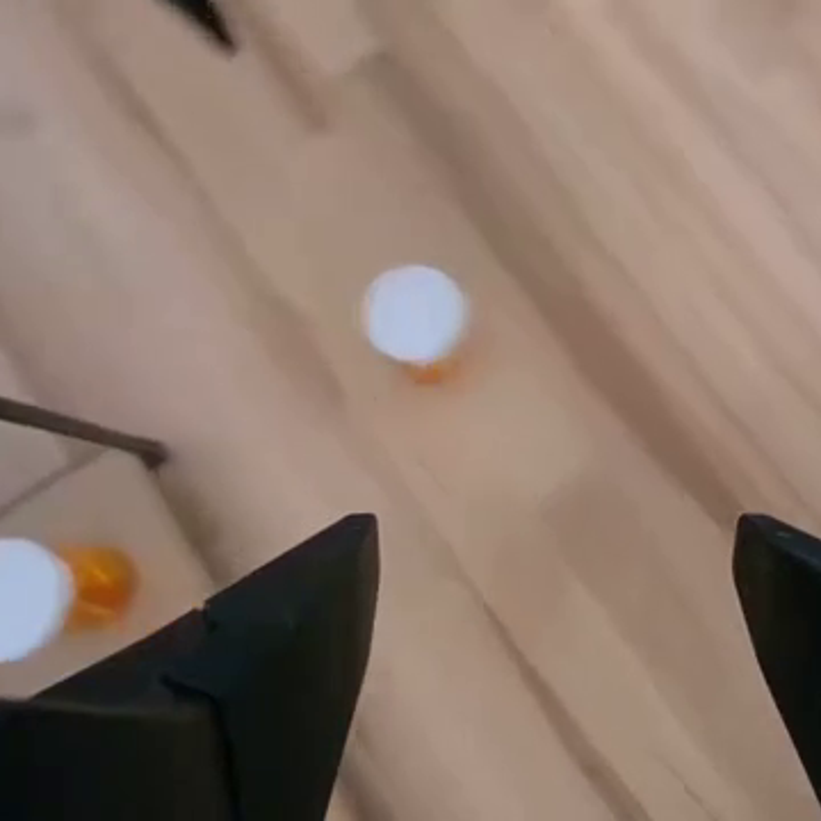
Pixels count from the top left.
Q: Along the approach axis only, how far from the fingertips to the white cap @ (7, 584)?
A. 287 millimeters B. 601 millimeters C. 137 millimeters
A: C
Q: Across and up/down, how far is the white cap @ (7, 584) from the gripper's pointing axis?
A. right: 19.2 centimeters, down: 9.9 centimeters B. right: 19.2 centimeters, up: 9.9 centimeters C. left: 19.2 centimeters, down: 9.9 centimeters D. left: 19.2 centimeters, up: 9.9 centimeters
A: C
